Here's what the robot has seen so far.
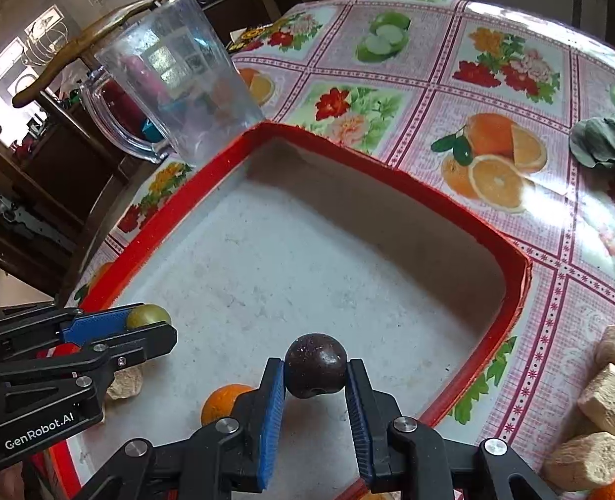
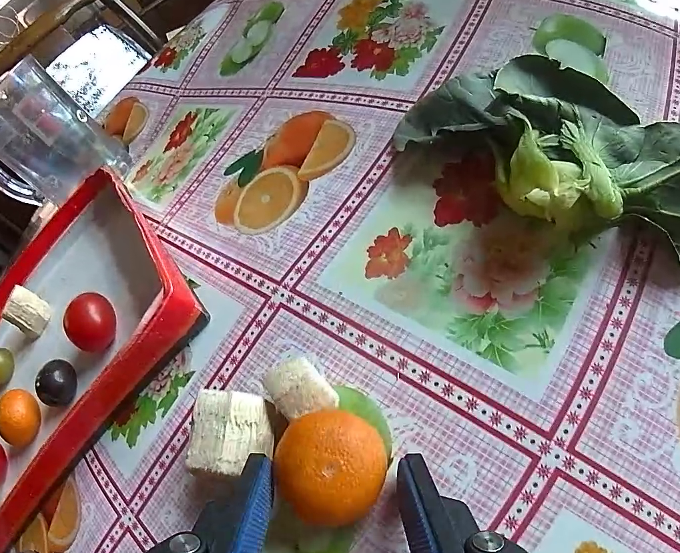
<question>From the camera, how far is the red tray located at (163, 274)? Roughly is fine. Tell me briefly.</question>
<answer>Around 17 cm.</answer>
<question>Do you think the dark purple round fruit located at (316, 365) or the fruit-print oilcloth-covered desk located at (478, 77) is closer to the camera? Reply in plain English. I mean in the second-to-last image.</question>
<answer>The dark purple round fruit, by the look of it.</answer>
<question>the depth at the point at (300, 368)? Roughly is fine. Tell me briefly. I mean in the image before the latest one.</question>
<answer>About 11 cm.</answer>
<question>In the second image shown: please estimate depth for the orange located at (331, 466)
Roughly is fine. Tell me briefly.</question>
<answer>Somewhere near 10 cm.</answer>
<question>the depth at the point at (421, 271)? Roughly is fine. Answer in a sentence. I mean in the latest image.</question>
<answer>I'd estimate 16 cm.</answer>
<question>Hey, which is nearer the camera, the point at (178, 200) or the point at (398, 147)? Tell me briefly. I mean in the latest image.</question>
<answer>Looks like the point at (398, 147).</answer>
